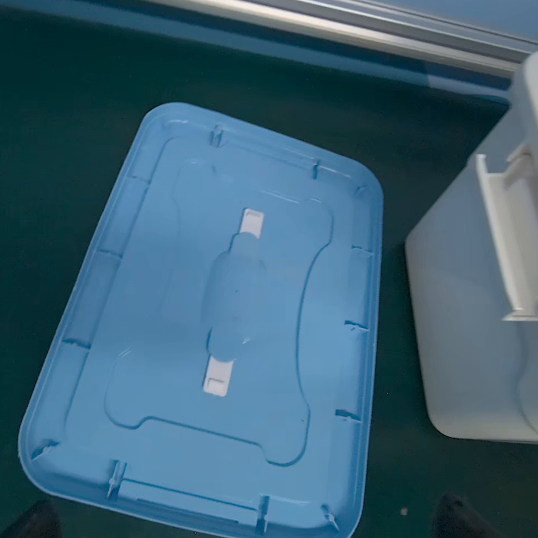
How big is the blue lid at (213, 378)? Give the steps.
Real size ≈ 32.9 cm
Edge pixels: (176, 525), (277, 133)
Size in pixels = √((277 − 176)² + (525 − 133)²) = 405 px
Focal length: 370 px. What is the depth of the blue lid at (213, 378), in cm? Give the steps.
Depth = focal length × real size ÷ size in pixels = 370 × 32.9 ÷ 405 = 30.1 cm
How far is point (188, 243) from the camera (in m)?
0.324
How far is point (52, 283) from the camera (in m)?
0.296
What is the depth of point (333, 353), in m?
0.314
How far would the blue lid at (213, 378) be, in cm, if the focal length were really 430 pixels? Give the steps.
Depth = focal length × real size ÷ size in pixels = 430 × 32.9 ÷ 405 = 34.9 cm
